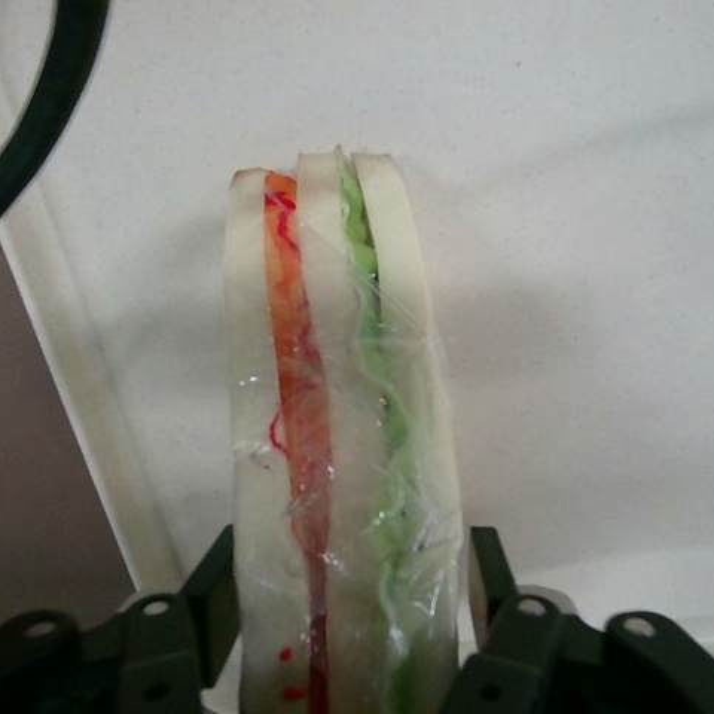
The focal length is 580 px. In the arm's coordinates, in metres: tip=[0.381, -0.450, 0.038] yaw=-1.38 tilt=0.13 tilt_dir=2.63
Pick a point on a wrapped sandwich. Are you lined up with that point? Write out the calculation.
Wrapped sandwich: at (335, 445)
Going straight down, the gripper lands at: (364, 549)
Offset right in the picture ~ 0.000 m
Offset up in the picture ~ 0.045 m
Picture right, in the arm's axes = (cos(yaw), sin(yaw)) = (cos(-1.38), sin(-1.38)) = (0.190, -0.982)
Picture up, in the arm's axes = (-sin(yaw), cos(yaw)) = (0.982, 0.190)
Move = offset right * picture right + offset up * picture up = 0.000 * (0.190, -0.982) + 0.045 * (0.982, 0.190) = (0.044, 0.009) m
Target = tip + move = (0.381, -0.450) + (0.044, 0.009) = (0.425, -0.441) m
Length of the move = sqrt(0.044**2 + 0.009**2) = 0.045 m
Lined up (within 0.02 m)? 0.045 >= 0.02, so no
